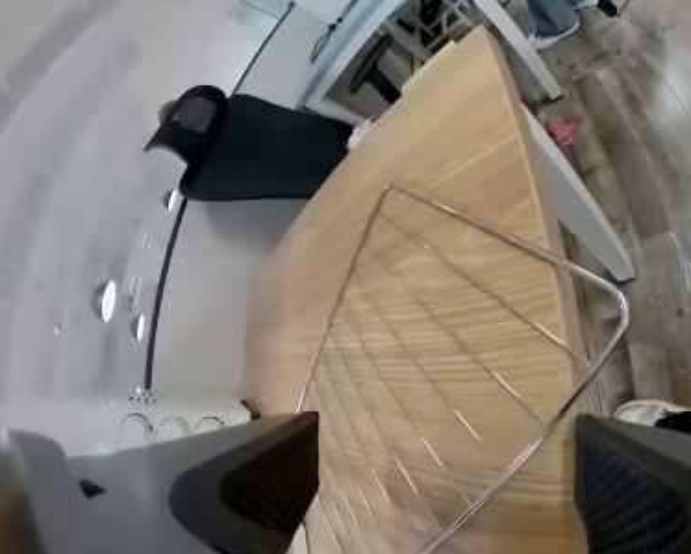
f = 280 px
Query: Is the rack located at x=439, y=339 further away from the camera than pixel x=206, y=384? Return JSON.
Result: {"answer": false}
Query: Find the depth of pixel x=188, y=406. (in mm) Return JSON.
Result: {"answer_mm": 454}
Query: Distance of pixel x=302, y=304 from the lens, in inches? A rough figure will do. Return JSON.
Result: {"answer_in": 15}
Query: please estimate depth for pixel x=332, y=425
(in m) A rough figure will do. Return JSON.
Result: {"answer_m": 0.25}
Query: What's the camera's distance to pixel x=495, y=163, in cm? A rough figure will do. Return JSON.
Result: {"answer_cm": 14}
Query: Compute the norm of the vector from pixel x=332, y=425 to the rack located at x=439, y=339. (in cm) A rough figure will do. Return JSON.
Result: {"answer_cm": 15}
